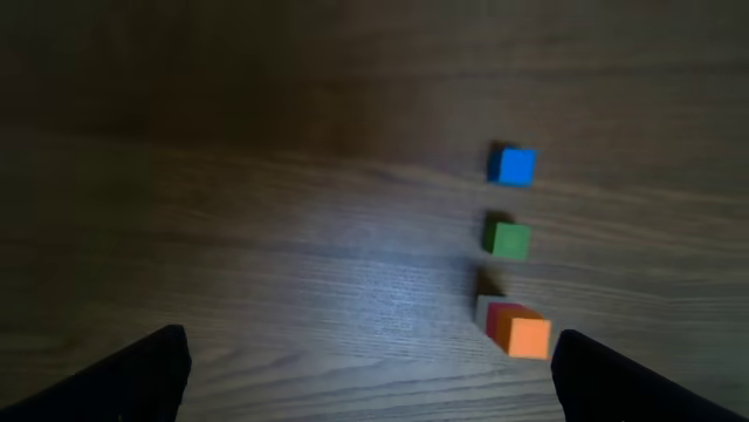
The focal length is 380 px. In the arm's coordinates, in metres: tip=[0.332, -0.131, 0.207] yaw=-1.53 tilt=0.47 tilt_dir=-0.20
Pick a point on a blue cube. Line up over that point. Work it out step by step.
Blue cube: pixel (510, 162)
Spot straight below the gripper: (351, 252)
Error right in the image ~ 0.121 m
Error up in the image ~ 0.074 m
Image right, in the arm's axes = (cos(yaw), sin(yaw)) = (cos(-1.53), sin(-1.53)) = (0.041, -0.999)
Image up, in the arm's axes = (-sin(yaw), cos(yaw)) = (0.999, 0.041)
Move = error right * image right + error up * image up = 0.121 * (0.041, -0.999) + 0.074 * (0.999, 0.041) = (0.079, -0.118) m
Target = tip + move = (0.332, -0.131) + (0.079, -0.118) = (0.411, -0.249) m
Distance to move = sqrt(0.079**2 + (-0.118)**2) = 0.142 m
Lined up already (within 0.02 m)? 0.142 >= 0.02, so no
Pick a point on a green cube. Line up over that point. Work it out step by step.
Green cube: pixel (508, 236)
Spot straight below the gripper: (351, 252)
Error right in the image ~ 0.120 m
Error up in the image ~ 0.017 m
Image right, in the arm's axes = (cos(yaw), sin(yaw)) = (cos(-1.53), sin(-1.53)) = (0.041, -0.999)
Image up, in the arm's axes = (-sin(yaw), cos(yaw)) = (0.999, 0.041)
Move = error right * image right + error up * image up = 0.120 * (0.041, -0.999) + 0.017 * (0.999, 0.041) = (0.022, -0.119) m
Target = tip + move = (0.332, -0.131) + (0.022, -0.119) = (0.354, -0.250) m
Distance to move = sqrt(0.022**2 + (-0.119)**2) = 0.121 m
Lined up already (within 0.02 m)? 0.121 >= 0.02, so no
